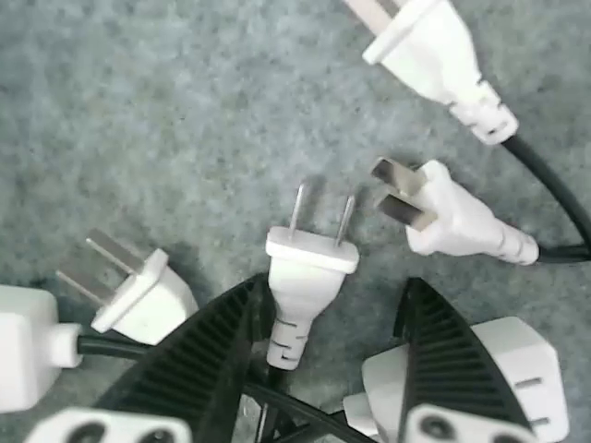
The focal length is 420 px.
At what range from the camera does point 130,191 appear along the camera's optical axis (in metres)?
0.113

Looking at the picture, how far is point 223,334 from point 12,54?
0.088 meters

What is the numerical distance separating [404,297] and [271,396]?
4.6cm

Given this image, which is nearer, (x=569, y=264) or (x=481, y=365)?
(x=481, y=365)

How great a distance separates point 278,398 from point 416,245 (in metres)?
0.057

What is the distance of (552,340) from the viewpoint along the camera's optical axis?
12.6 centimetres

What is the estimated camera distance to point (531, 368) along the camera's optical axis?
103mm

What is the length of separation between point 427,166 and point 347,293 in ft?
0.138

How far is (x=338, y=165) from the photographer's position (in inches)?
4.46

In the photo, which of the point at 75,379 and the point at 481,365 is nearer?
the point at 481,365

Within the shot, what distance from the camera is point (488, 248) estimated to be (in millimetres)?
107

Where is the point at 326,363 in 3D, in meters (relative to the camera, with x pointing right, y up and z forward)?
(0.007, -0.042, 0.125)

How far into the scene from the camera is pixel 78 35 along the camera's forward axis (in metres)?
0.104

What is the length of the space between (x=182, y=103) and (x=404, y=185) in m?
0.061

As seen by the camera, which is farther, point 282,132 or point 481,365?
point 282,132

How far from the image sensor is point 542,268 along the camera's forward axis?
0.399 feet

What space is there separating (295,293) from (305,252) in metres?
0.012

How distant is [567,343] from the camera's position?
0.415 feet

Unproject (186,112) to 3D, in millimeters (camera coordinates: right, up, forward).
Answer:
(-31, 29, 109)

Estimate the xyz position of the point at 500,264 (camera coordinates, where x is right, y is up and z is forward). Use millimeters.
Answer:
(56, -12, 121)

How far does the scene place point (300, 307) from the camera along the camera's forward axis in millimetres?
112
